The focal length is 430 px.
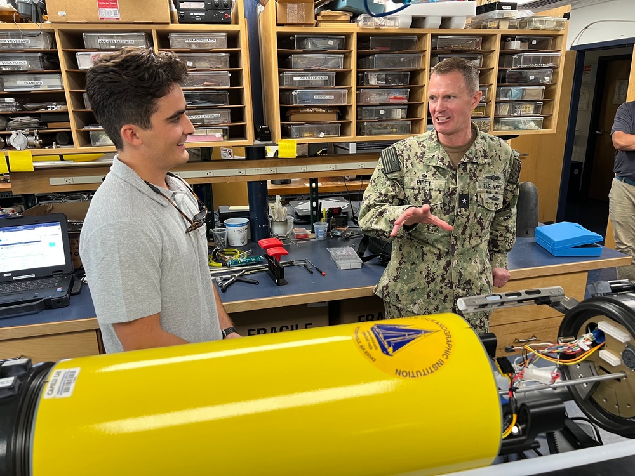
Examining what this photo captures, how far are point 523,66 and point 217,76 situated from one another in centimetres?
164

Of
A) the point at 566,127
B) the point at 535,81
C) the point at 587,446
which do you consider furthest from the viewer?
the point at 566,127

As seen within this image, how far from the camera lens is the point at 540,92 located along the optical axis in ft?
8.01

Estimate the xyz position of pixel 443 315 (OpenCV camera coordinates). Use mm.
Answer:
(227, 140, 779)

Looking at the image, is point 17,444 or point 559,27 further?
point 559,27

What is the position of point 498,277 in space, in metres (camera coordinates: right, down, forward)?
(0.77, 0.17, 1.84)

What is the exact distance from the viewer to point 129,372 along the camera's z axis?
2.02ft

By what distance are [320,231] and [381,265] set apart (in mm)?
516

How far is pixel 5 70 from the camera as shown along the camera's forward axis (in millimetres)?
1849

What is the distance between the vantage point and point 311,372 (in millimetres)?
625

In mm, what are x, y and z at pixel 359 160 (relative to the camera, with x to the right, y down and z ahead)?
(234, -427, 2391)

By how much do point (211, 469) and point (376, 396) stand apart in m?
0.24

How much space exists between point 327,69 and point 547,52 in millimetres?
1253

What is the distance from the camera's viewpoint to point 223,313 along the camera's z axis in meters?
1.47

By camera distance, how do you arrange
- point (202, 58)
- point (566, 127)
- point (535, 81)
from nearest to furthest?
point (202, 58) → point (535, 81) → point (566, 127)

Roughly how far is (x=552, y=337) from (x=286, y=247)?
5.11 ft

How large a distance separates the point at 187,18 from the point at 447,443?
2.00 m

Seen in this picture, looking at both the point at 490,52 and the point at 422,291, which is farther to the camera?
the point at 490,52

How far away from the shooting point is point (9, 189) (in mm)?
3812

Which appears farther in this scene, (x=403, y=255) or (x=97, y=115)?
(x=403, y=255)

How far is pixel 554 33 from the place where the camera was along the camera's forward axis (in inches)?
92.0

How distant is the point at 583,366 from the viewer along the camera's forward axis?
841 mm

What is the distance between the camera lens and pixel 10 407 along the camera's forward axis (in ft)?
1.85
